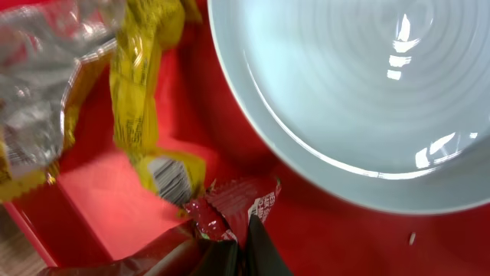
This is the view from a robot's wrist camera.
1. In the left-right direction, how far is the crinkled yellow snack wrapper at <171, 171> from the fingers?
left: 1.0 inches
